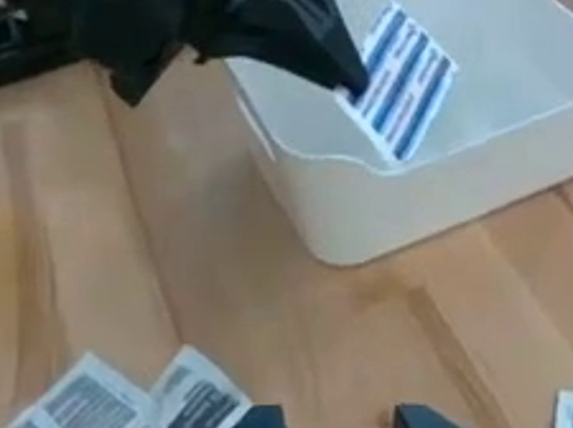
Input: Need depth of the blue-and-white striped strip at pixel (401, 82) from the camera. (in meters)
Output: ~0.421 m
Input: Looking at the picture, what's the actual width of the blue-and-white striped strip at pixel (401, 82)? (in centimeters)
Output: ~3.9 cm
